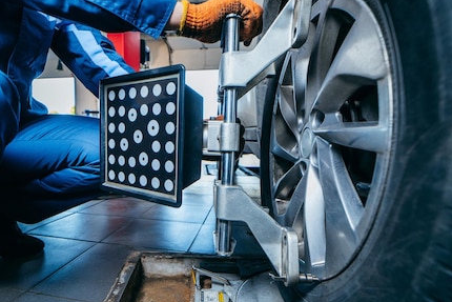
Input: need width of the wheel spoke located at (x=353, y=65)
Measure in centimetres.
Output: 6.1
